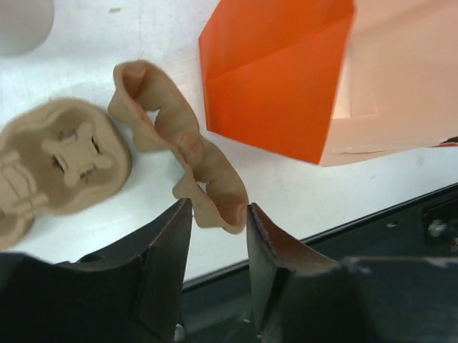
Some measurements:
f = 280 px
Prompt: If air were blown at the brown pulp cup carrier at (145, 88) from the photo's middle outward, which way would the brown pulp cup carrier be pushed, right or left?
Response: Left.

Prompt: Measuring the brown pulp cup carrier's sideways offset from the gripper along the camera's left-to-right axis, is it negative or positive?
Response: Negative.

